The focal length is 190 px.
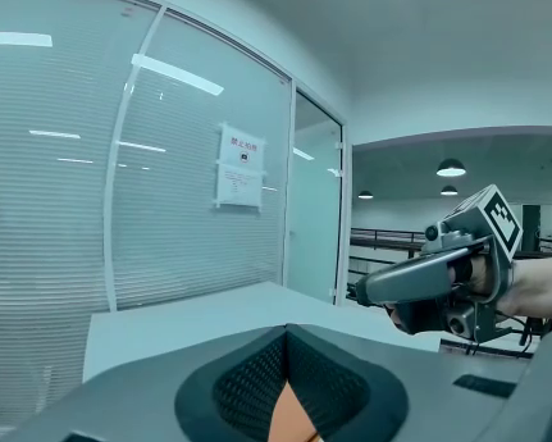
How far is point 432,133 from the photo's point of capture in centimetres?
155.4

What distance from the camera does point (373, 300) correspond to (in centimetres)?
14.0

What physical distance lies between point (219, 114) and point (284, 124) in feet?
1.856

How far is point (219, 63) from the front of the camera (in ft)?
3.316

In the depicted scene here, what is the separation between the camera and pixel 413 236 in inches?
201.58

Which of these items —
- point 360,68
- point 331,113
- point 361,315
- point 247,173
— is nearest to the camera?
point 361,315

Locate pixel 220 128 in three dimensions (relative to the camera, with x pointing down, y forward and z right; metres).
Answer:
(-0.541, 1.060, -0.325)

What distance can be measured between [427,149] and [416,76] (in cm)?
261.8

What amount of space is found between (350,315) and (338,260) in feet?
4.493

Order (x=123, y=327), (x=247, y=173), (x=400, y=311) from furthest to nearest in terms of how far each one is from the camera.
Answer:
(x=247, y=173)
(x=123, y=327)
(x=400, y=311)

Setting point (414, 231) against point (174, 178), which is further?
point (414, 231)

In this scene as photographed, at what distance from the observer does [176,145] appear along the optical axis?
0.894m

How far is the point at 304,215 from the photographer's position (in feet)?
5.615

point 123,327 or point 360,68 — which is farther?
point 360,68

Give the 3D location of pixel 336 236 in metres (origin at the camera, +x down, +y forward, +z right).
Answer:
(0.172, 2.106, 0.675)

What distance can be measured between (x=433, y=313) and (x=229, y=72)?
1.471 meters

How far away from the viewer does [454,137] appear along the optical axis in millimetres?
1465

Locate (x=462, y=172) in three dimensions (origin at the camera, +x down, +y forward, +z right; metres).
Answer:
(-0.845, 2.418, 3.129)

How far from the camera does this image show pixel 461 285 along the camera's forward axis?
0.411 ft

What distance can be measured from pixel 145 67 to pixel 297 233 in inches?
60.78

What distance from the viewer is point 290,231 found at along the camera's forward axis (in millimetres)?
1580

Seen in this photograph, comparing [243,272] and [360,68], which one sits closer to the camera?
[243,272]

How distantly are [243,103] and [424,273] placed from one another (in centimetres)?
135.1
